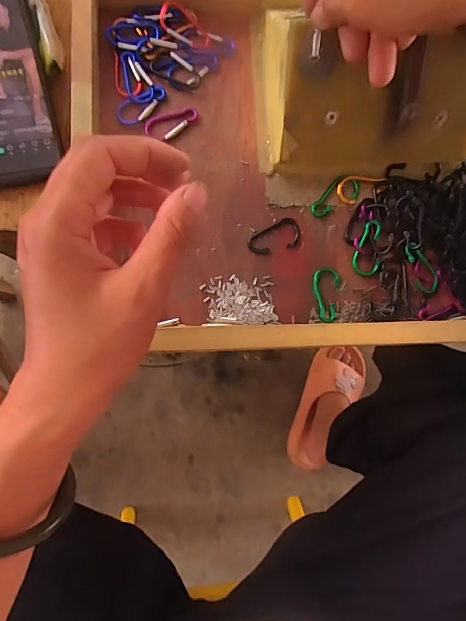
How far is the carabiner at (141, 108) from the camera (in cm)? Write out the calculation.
Endpoints: (117, 120), (166, 95)
Physical span ~ 4.4 cm
Span in pixels = sqrt((166 - 117)**2 + (120 - 95)**2) = 55 px
Focal length ~ 400 px
Depth = focal length * physical span / span in pixels = 400 * 4.4 / 55 = 32.0 cm
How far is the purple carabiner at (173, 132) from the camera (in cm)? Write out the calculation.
Endpoints: (144, 129), (198, 117)
Physical span ~ 4.5 cm
Span in pixels = sqrt((198 - 144)**2 + (129 - 117)**2) = 55 px
Depth = focal length * physical span / span in pixels = 400 * 4.5 / 55 = 32.7 cm
